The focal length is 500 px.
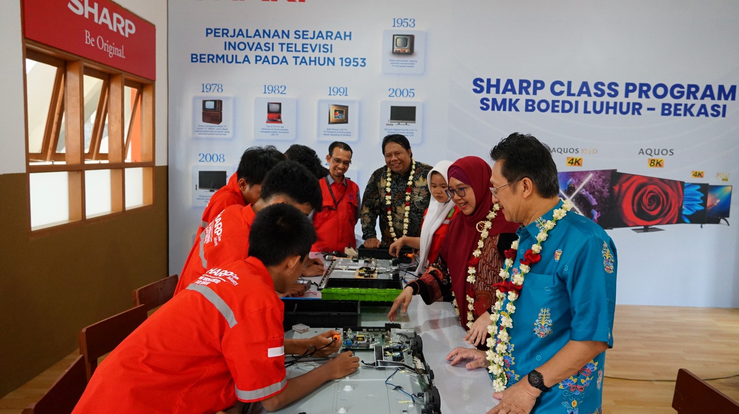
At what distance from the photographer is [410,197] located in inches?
149

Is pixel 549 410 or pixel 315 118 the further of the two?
pixel 315 118

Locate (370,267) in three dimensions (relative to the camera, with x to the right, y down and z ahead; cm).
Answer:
(0, 33, 274)

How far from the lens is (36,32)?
3.30 m

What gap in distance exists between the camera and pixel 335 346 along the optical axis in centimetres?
172

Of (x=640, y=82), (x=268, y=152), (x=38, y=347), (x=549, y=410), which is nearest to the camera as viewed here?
(x=549, y=410)

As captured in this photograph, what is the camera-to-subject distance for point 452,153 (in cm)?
540

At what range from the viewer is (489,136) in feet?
17.7

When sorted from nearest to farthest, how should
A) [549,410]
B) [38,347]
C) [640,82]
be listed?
[549,410] < [38,347] < [640,82]

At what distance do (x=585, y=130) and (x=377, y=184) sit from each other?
2.72 meters

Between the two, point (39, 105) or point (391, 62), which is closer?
point (39, 105)

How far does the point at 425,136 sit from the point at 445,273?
3.26 meters

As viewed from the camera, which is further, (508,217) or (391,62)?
(391,62)

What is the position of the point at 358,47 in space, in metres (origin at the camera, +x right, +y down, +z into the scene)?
(-0.12, -1.69, 5.30)

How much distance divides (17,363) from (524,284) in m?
3.31

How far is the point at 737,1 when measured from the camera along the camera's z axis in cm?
519

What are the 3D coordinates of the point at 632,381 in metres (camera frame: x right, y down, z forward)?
(1.88, 1.25, 3.58)

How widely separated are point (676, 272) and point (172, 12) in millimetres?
6096

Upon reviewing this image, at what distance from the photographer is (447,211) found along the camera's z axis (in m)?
2.93

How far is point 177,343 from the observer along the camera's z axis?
1.29 meters

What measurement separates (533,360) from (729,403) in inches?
20.9

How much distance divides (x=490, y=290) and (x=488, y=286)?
0.02m

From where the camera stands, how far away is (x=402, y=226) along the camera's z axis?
3.87m
